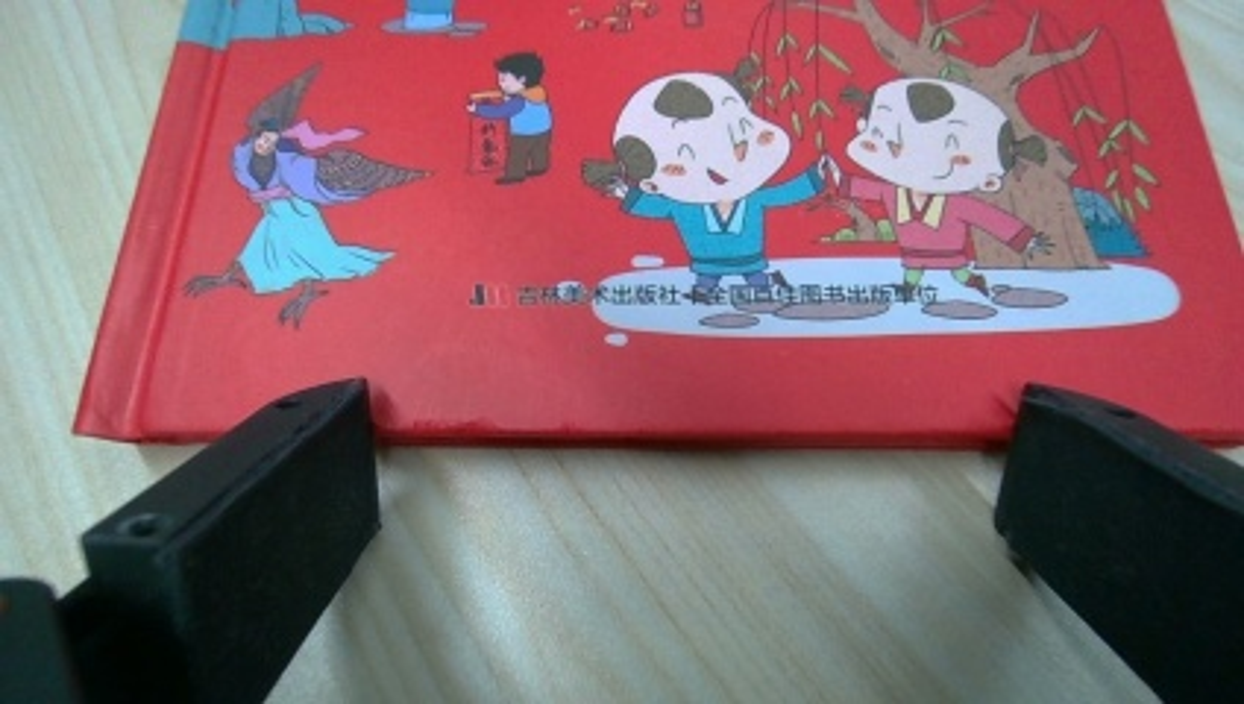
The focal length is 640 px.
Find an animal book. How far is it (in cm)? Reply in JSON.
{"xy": [638, 221], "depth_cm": 9.7}
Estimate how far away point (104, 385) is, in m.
0.087
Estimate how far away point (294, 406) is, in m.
0.075
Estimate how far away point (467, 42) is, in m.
0.113
